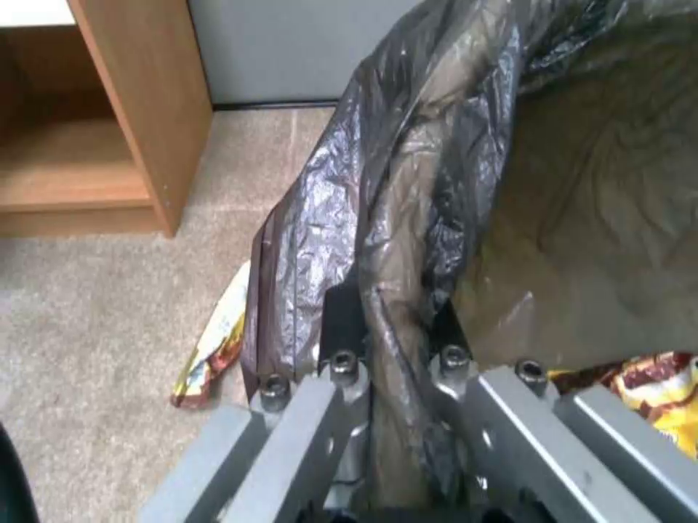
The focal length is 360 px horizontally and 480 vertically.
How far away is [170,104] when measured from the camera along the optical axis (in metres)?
0.643

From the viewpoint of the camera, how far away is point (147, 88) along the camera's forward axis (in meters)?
0.572

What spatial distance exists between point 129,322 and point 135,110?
25.0 cm

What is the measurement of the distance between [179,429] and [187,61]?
538mm

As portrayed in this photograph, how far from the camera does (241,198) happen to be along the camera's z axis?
0.704 meters

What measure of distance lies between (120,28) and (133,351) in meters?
0.355

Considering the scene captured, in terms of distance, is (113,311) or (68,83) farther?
(68,83)

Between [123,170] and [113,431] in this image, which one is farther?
[123,170]

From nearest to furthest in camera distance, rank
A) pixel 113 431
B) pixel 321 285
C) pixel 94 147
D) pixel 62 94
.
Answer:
pixel 321 285 < pixel 113 431 < pixel 94 147 < pixel 62 94

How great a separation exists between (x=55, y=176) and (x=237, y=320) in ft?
1.390

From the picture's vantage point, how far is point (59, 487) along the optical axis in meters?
0.433

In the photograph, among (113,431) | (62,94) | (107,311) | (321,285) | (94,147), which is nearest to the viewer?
(321,285)

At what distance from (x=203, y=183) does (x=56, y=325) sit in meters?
0.309

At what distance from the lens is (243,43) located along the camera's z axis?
778 mm

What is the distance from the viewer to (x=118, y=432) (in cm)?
47.9

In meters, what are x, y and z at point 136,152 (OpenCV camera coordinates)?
(-0.329, -0.134, 0.556)

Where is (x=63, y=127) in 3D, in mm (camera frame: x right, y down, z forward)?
(-575, -213, 719)

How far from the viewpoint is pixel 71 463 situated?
0.450m

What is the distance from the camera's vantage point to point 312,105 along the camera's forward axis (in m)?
0.871

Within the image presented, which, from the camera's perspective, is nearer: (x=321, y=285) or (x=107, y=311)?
(x=321, y=285)

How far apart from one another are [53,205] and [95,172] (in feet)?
0.257

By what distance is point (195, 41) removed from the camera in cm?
75.3

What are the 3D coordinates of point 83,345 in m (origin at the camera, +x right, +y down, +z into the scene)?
(-0.404, 0.091, 0.545)
